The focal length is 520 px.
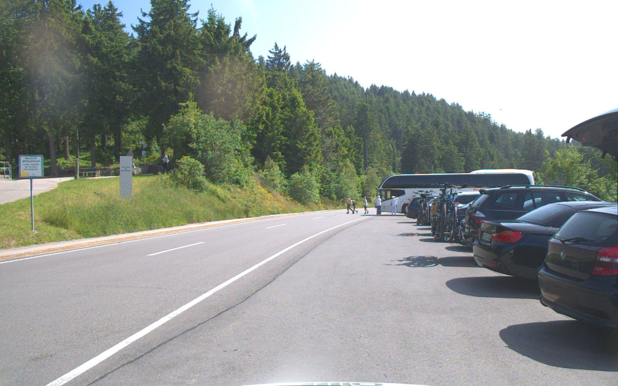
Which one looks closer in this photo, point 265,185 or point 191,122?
point 191,122

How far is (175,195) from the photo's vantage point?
116ft

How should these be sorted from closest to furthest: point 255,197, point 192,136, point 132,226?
point 132,226, point 192,136, point 255,197

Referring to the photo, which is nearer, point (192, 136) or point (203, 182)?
point (203, 182)

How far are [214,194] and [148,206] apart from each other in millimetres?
12290

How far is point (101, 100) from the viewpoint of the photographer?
57658 mm

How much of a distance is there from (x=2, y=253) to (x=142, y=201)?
48.1 feet

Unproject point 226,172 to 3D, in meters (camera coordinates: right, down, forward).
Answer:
(-7.62, -1.47, 45.33)

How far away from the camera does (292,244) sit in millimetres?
16010

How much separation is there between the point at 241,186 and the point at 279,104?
29776mm

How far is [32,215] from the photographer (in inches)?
855

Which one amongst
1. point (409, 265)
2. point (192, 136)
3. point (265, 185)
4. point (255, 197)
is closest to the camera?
point (409, 265)

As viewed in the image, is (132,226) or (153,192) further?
(153,192)

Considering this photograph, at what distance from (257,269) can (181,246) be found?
6.38 m

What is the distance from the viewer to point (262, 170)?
203 feet

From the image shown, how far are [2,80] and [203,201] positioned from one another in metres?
32.3

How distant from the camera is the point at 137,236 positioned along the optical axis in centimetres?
2090

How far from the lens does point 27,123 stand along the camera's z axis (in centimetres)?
5329

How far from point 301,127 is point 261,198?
2502cm

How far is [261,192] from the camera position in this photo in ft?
179

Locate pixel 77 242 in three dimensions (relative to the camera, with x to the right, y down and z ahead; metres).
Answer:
(-8.20, 1.75, 18.04)

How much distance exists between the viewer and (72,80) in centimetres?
5451

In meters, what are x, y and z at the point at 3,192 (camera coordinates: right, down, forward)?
(-17.70, 0.16, 29.62)
